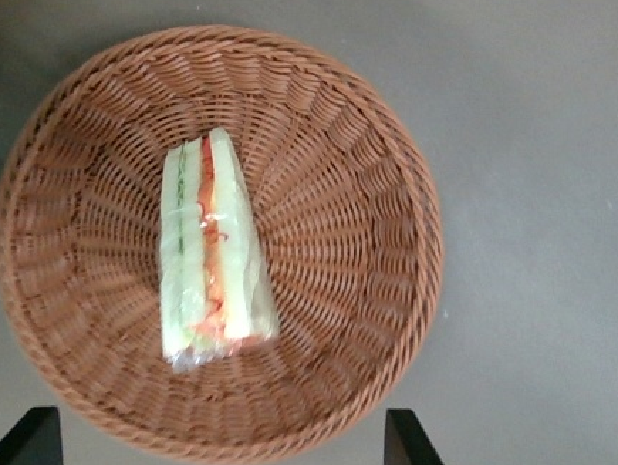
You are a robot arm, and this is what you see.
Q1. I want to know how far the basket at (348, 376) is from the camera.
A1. 38.6 centimeters

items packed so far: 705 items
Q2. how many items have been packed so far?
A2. 705 items have been packed so far.

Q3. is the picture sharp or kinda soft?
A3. it's a bit soft and grainy, but you can still make things out fine.

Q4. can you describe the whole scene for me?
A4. a round brown wicker basket sits on a plain grey surface, seen from above. inside it, left of the middle, is a wrapped sandwich with white bread and red, orange and green fillings. two dark gripper tips poke in along the bottom edge.

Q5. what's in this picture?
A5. a plastic-wrapped sandwich sitting in a round brown woven basket on a grey surface.

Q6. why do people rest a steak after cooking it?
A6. resting helps the meat hold onto its juices when you cut it.

